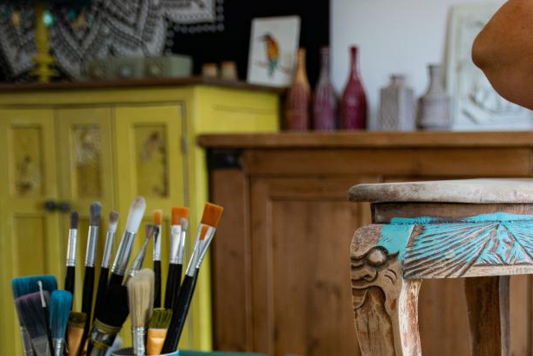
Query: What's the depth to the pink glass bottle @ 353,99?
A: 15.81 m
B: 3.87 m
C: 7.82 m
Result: B
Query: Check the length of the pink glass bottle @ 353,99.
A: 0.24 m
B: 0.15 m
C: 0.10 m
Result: A
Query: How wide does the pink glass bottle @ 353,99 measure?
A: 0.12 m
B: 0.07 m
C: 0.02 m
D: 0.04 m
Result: B
